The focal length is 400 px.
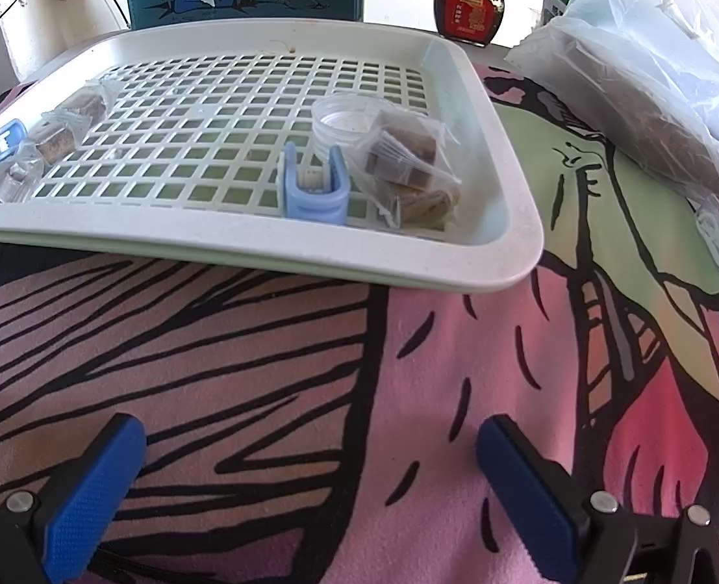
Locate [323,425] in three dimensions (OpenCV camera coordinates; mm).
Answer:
(-10, 39, 113)

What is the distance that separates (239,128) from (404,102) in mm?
100

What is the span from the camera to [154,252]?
0.107 m

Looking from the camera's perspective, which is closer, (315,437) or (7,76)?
(315,437)

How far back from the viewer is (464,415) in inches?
4.64

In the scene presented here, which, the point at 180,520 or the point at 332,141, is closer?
the point at 180,520

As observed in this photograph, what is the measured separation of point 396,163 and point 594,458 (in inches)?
4.85

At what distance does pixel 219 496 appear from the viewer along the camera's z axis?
96 mm

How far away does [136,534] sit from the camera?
0.275 feet

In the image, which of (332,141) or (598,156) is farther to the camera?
(598,156)

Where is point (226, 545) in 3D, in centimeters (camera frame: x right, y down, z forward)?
(-3.4, 6.8, 8.7)

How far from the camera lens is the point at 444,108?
21.3 centimetres

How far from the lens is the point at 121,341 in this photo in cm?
12.1

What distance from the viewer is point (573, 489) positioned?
0.070m

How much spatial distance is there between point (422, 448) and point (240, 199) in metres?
0.115

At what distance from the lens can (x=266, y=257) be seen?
0.105m

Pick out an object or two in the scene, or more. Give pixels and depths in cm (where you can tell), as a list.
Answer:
- clear round lid (346, 120)
- filled plastic bag (674, 58)
- light blue clip (2, 143): 15.6 cm
- white slotted tray (512, 247): 11.7 cm
- blue flower clip (314, 188): 13.6 cm
- red-lidded jar (469, 3): 34.2 cm

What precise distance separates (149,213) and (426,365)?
0.330 ft
